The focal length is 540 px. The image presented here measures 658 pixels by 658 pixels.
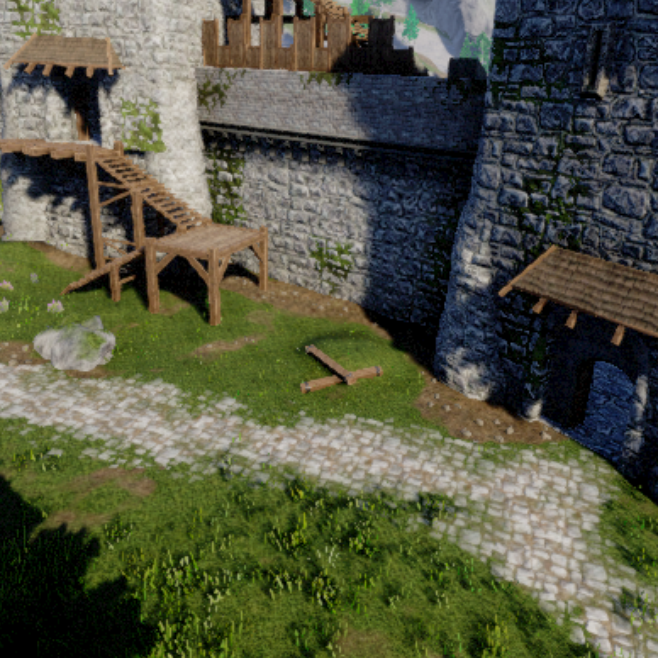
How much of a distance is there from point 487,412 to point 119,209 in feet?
66.1

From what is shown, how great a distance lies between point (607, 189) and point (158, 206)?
61.8 feet

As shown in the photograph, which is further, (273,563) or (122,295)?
(122,295)

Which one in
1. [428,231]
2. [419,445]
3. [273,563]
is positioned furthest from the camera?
[428,231]

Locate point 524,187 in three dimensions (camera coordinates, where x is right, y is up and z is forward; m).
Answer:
(5.99, 4.35, 15.53)

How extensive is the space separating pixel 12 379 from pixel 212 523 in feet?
33.3

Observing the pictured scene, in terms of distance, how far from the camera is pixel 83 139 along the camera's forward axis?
2850 centimetres

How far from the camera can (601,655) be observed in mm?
10637

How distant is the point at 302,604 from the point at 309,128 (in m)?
17.8

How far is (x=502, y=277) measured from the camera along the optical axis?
17077mm

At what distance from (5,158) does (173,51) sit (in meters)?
11.1

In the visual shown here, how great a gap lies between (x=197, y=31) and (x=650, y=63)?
21.2m

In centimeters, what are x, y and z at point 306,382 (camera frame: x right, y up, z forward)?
(-66, -166, 1908)

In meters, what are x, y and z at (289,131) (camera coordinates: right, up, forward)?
(-1.71, 8.85, 23.40)

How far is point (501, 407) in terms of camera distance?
1815cm

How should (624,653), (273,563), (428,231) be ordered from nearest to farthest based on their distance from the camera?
1. (624,653)
2. (273,563)
3. (428,231)

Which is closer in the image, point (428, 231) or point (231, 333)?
point (428, 231)

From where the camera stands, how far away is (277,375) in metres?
20.0

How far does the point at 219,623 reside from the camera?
11.6 metres

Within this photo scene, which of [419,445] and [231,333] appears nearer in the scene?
[419,445]

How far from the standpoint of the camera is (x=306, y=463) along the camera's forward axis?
15.7m

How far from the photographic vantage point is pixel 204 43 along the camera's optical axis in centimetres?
2580

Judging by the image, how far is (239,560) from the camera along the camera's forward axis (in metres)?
12.9
